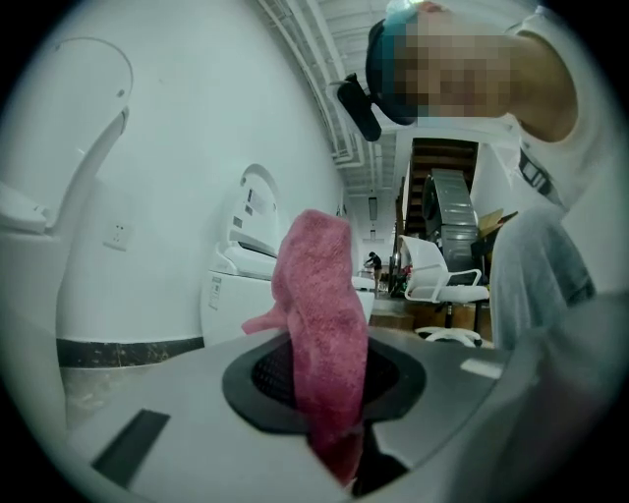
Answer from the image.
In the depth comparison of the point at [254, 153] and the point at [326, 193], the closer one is the point at [254, 153].
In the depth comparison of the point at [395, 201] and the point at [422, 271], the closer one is the point at [422, 271].
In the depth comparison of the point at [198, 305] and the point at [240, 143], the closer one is the point at [198, 305].
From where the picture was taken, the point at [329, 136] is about 212.5 cm away.
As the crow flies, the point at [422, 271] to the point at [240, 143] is 142.1 cm.
